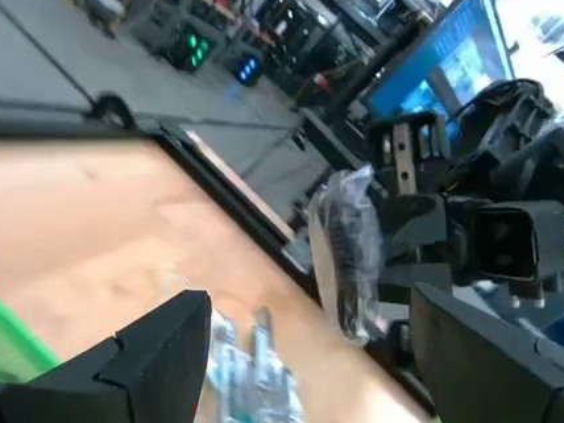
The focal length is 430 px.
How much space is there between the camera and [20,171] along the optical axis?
41.5 cm

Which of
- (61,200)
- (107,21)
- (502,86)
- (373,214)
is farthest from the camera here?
(107,21)

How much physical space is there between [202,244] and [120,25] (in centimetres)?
440.8

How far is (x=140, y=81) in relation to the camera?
3670 millimetres

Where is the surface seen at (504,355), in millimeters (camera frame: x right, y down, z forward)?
(36, 23, 69)

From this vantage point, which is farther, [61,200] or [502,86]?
[502,86]

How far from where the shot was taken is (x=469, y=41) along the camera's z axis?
1.20m

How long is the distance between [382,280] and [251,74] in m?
5.83

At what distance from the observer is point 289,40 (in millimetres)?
5568

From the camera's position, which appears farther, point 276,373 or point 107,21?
point 107,21

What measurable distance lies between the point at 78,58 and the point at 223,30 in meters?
2.60

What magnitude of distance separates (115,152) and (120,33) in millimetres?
4298

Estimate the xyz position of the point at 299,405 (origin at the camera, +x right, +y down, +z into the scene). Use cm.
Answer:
(1.8, 20.3, 44.2)

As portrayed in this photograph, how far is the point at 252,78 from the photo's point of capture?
578.0 centimetres

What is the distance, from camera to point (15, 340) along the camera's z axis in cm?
22.8

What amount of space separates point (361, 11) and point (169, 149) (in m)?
5.28

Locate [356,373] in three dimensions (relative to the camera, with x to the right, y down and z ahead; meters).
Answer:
(0.104, 0.228, 0.596)

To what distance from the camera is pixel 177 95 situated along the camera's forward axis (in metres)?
4.11

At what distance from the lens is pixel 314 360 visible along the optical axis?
0.55 m

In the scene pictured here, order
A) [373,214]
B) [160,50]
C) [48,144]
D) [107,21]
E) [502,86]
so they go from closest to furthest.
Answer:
[373,214], [48,144], [502,86], [107,21], [160,50]

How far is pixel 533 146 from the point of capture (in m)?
0.32

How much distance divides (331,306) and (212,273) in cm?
34.4

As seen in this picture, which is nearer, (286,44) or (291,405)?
(291,405)
